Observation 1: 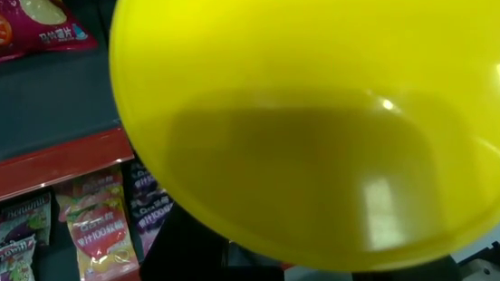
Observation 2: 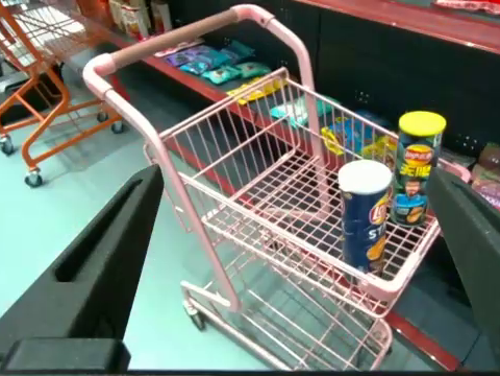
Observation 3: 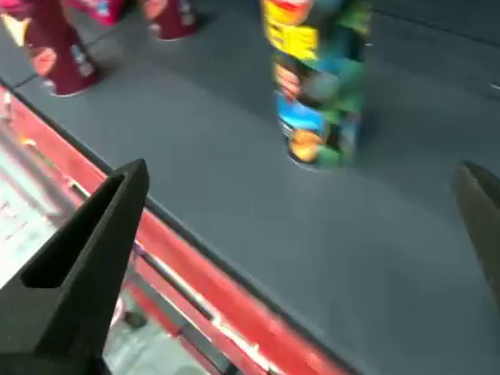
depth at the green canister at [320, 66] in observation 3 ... 26.3 centimeters
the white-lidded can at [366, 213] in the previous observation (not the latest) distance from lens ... 44.0 centimeters
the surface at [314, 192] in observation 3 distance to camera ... 33.8 centimeters
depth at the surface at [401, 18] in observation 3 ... 40.0 centimeters
